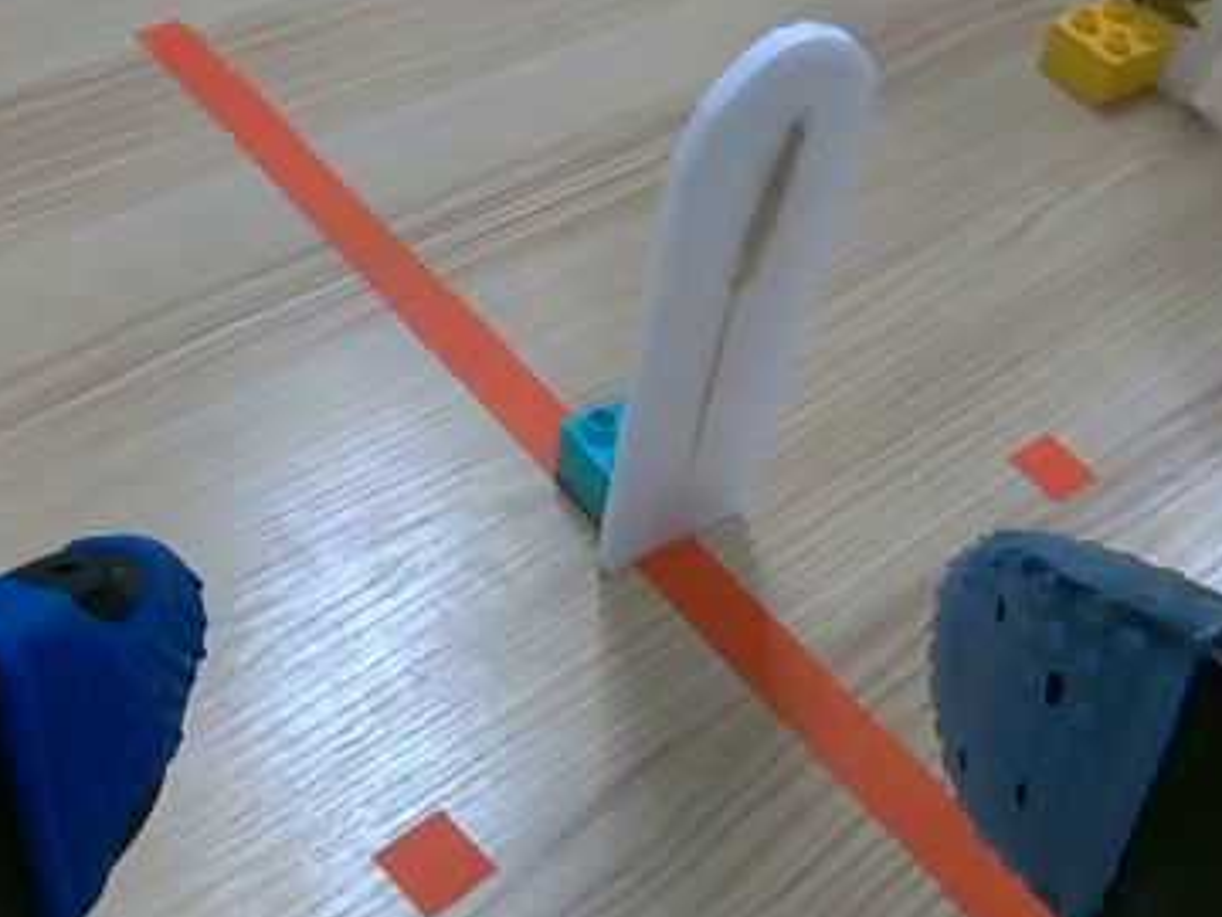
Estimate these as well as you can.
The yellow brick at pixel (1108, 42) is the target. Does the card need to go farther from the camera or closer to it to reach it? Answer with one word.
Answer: farther
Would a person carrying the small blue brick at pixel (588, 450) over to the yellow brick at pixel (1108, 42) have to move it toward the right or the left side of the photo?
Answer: right
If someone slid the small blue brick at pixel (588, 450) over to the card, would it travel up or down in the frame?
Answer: up
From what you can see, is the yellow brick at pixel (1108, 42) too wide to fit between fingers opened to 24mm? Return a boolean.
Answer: true
